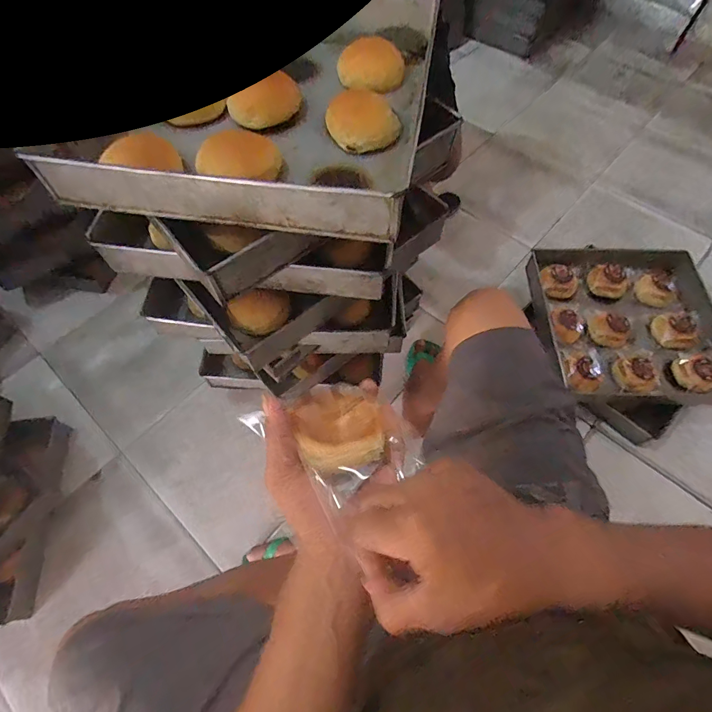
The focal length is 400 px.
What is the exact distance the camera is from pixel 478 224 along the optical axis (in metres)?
1.252

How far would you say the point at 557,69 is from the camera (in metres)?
1.535

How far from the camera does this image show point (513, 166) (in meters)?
1.309

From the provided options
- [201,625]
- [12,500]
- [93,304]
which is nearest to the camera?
[201,625]

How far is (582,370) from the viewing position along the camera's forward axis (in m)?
0.901

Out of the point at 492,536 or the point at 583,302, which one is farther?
the point at 583,302

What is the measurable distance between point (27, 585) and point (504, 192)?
1.554m

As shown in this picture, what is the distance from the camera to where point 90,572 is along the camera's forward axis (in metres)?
0.819

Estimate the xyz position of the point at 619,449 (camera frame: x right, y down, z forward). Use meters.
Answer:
(0.617, 0.220, 0.944)

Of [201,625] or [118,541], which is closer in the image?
[201,625]

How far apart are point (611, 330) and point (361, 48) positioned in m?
0.804

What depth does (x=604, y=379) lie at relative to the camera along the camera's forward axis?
2.951 feet

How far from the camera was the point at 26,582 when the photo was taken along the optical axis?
782 mm

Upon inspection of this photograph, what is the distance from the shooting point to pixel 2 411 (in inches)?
31.48

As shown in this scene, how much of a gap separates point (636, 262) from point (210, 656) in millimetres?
1175

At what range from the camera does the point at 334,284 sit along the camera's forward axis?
55.0 cm

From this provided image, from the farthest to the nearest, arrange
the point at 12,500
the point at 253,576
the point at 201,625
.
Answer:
the point at 12,500, the point at 253,576, the point at 201,625

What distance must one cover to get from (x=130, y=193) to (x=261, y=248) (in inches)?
5.76

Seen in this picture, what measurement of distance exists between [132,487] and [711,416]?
1380 mm

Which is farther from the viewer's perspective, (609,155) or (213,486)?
(609,155)

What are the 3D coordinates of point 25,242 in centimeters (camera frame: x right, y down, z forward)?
(-88.3, -30.3, 107.5)

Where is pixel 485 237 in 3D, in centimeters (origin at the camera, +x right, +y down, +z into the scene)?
(40.0, -36.6, 123.9)

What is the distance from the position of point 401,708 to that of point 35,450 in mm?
909
